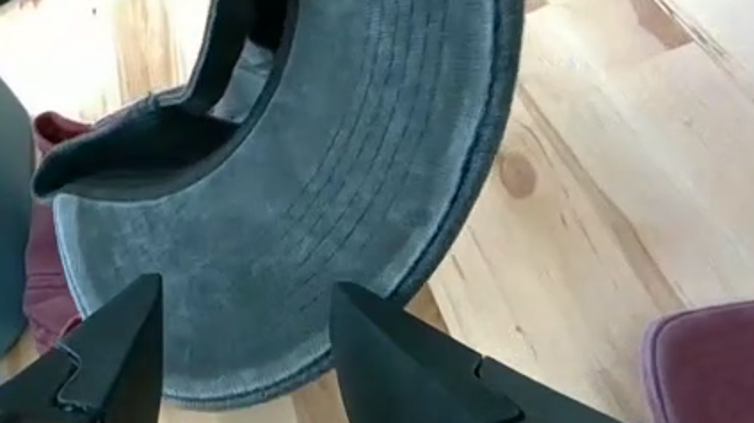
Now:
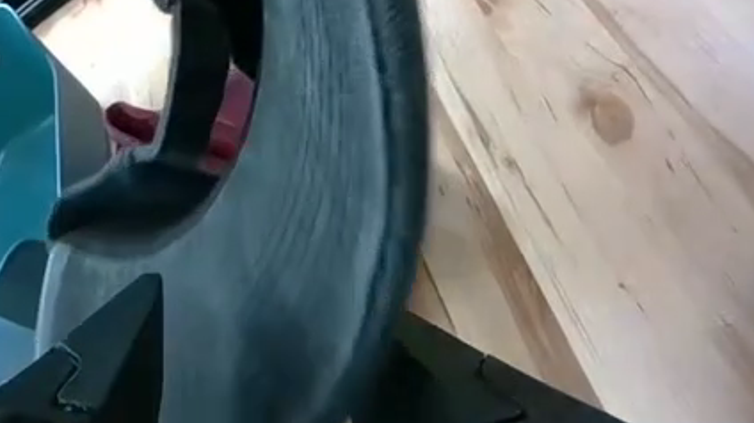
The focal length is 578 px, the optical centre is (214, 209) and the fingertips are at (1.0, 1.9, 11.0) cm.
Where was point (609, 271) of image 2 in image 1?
[507, 315]
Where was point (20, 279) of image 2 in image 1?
out of view
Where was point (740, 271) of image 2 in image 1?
[617, 321]
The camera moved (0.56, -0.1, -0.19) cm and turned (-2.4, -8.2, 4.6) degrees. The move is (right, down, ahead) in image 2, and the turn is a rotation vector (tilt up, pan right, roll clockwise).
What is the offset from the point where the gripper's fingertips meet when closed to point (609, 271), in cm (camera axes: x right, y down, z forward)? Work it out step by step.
Match in image 1: (507, 315)
Lens distortion: small, but there's too little parallax to triangulate reliably
Depth by eye ≈ 26.1 cm
Right of the camera ≈ 18.1 cm
Down from the camera ≈ 2.8 cm
From the fingertips = (right, down, depth) − fingertips = (18.1, 2.8, 26.1) − (1.0, 1.9, 11.0) = (17.1, 0.9, 15.1) cm
If I closed now, would that point be between the fingertips? no
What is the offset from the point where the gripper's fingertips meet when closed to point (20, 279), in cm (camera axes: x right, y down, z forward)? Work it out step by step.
Match in image 1: out of view, so can't triangulate
Depth by eye ≈ 33.2 cm
Right of the camera = (x − centre x) × depth / focal length = (20 − 214) × 33.2 / 578 = -11.1 cm
Down from the camera = (y − centre y) × depth / focal length = (279 − 209) × 33.2 / 578 = 4.0 cm
From the fingertips = (right, down, depth) − fingertips = (-11.1, 4.0, 33.2) − (1.0, 1.9, 11.0) = (-12.1, 2.1, 22.2) cm
If I closed now, would that point be between the fingertips? no
